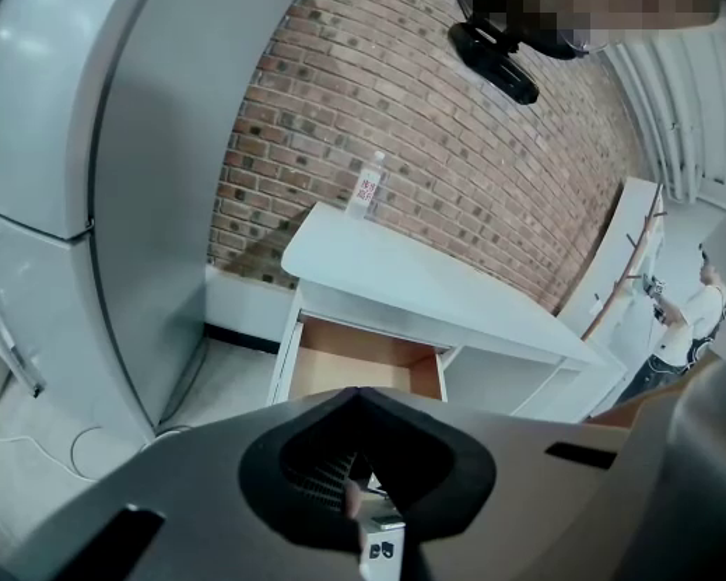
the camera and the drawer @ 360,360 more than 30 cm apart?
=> yes
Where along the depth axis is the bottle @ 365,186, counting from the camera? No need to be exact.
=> about 60 cm
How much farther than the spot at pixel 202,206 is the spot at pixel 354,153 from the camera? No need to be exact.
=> about 14 cm
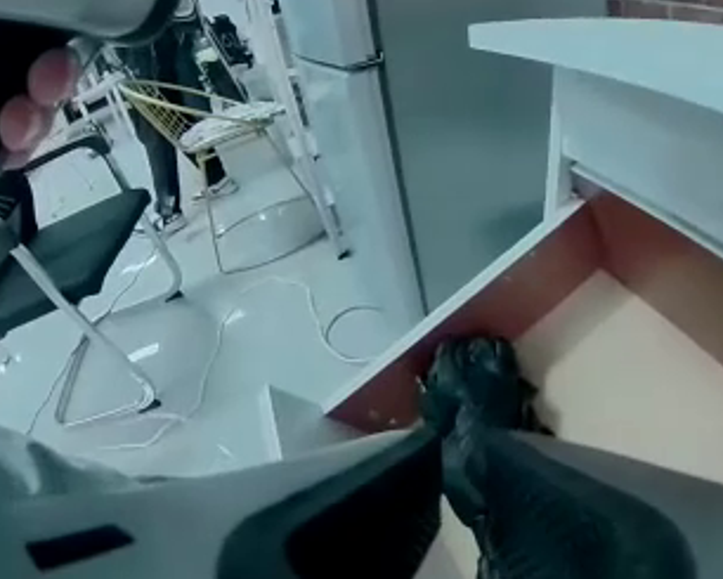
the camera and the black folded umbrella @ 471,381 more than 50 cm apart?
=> no
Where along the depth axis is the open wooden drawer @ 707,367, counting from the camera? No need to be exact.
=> about 19 cm
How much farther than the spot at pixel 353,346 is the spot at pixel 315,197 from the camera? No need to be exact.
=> about 18 cm
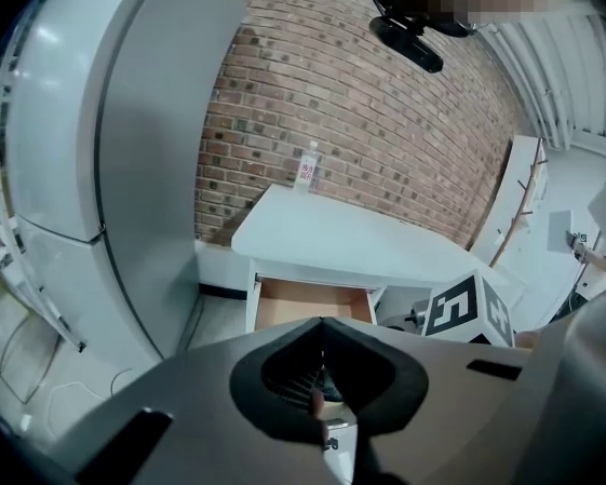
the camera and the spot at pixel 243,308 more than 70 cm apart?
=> yes
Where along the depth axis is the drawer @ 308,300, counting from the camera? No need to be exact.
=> about 43 cm
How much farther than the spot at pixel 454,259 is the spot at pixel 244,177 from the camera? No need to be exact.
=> about 19 cm
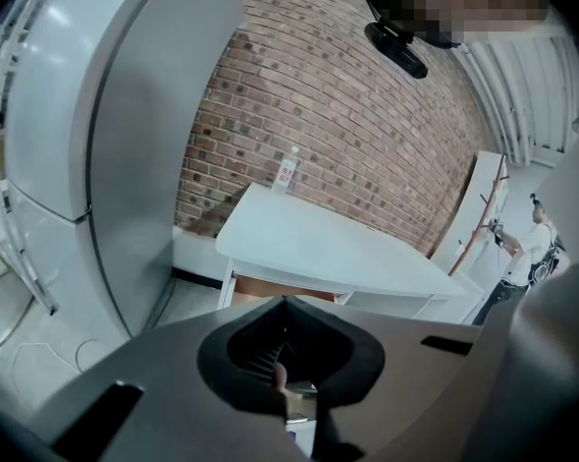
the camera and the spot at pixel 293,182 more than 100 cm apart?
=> no
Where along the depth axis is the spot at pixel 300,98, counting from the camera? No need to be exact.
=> about 57 cm
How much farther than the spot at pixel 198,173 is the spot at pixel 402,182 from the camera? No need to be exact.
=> about 22 cm
